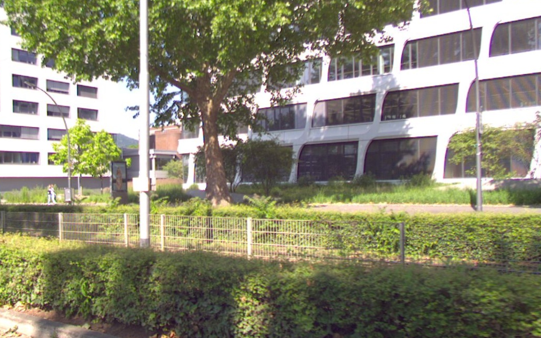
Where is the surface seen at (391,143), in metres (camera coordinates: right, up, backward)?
(8.94, 1.87, -42.05)

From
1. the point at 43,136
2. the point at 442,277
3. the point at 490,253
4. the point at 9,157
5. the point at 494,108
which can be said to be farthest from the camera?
the point at 43,136

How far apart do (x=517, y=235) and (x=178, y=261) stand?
248 inches

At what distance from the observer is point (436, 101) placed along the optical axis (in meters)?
40.4

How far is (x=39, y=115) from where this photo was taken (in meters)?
66.5

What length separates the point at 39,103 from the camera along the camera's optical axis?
218 feet

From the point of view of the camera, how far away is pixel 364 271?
9558 mm

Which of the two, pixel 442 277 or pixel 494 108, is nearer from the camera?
pixel 442 277

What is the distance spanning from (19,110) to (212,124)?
156ft

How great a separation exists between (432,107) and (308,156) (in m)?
10.7

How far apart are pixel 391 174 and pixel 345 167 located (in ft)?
12.3

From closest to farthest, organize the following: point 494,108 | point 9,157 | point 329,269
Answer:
point 329,269, point 494,108, point 9,157

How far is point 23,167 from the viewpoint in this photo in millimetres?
64334

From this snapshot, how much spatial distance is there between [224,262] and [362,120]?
34.2 meters

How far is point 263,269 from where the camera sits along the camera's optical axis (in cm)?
932

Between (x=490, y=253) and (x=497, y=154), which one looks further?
(x=497, y=154)

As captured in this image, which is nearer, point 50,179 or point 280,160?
point 280,160

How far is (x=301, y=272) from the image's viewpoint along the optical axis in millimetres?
9512

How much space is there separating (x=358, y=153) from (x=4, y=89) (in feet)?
150

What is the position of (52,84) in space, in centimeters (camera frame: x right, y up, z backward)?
(-2999, 1153, -6843)

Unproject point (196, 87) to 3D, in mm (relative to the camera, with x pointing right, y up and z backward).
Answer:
(-3944, 4236, -27592)

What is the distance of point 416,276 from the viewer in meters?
8.04

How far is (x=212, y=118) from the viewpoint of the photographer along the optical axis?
27470 millimetres
